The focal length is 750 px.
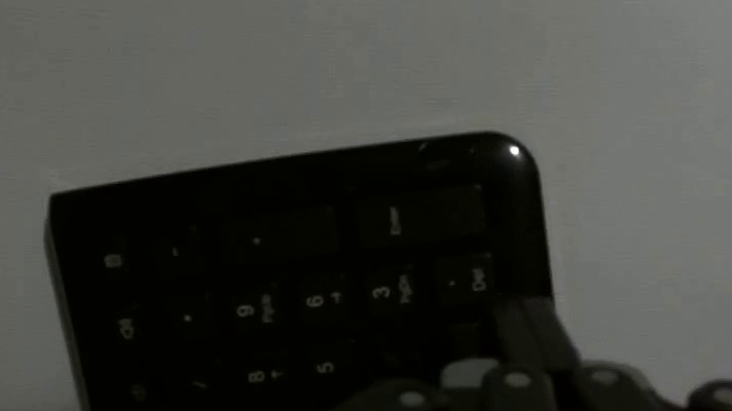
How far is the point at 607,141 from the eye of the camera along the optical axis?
0.215m

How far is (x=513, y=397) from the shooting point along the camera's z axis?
120 millimetres

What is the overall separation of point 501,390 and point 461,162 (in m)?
0.096

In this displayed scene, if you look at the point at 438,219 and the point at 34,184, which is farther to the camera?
the point at 34,184

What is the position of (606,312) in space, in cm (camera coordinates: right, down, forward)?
(7.1, 3.2, 21.9)

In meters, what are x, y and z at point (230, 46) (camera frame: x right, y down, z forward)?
(-0.039, -0.046, 0.226)

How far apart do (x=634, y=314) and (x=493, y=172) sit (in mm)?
61

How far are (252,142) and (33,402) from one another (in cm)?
11.5

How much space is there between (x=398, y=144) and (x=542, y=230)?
0.047 metres

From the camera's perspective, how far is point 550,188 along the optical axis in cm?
21.8

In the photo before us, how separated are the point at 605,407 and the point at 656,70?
125 mm

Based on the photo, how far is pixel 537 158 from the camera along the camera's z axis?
0.714 feet

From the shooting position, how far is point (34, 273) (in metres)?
0.241

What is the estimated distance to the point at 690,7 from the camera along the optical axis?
0.209 metres

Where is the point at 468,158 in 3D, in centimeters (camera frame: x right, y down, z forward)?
(2.8, -1.3, 20.8)

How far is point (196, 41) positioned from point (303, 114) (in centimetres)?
3.8

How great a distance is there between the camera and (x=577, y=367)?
131 mm

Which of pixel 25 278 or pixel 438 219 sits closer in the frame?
pixel 438 219

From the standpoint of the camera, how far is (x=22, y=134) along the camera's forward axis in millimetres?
237

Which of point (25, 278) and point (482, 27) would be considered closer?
point (482, 27)

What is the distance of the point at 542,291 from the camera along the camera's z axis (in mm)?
210
